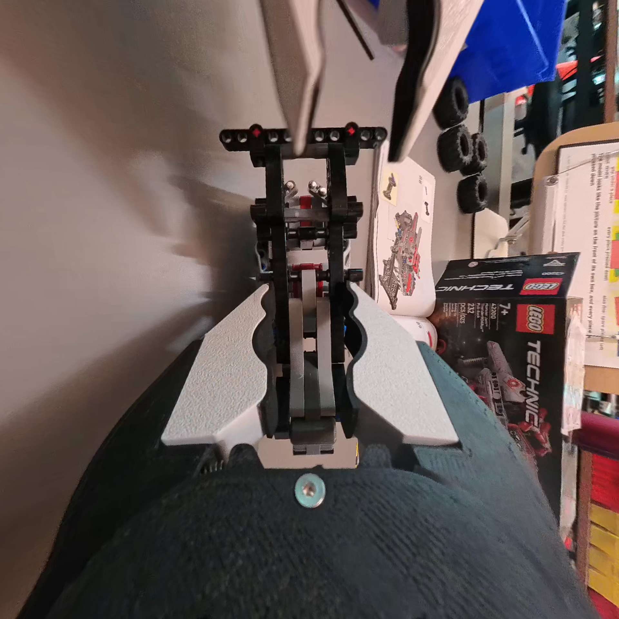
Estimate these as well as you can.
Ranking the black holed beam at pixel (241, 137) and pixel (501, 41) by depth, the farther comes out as pixel (501, 41).
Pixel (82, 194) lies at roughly 5.5 inches from the camera.
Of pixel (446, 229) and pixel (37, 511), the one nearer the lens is pixel (37, 511).
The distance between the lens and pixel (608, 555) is 46.1 inches.
